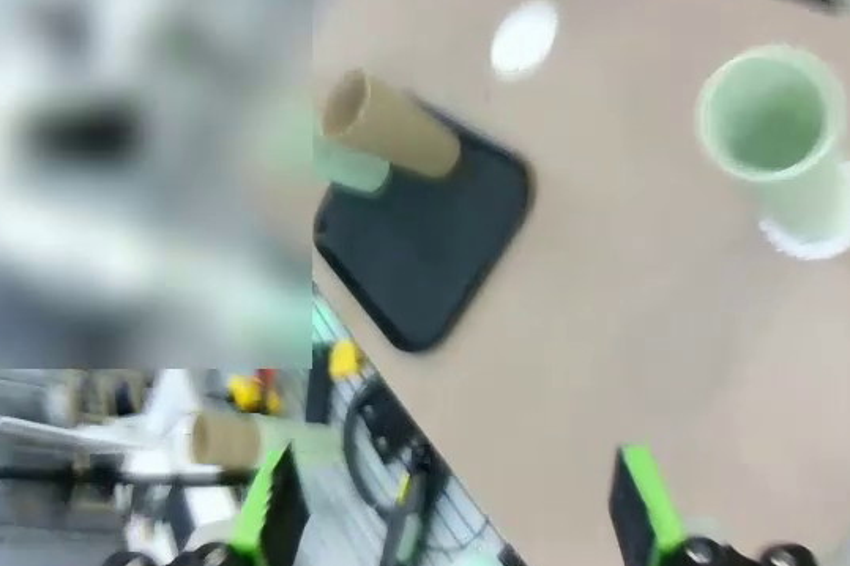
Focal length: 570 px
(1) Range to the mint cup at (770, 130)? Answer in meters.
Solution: 0.36 meters
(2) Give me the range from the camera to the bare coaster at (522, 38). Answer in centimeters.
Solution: 65 centimeters
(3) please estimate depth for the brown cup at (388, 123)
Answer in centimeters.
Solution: 58 centimeters
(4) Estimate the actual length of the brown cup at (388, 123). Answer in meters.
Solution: 0.17 meters
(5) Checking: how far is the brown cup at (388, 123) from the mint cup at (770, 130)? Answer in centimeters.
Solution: 37 centimeters
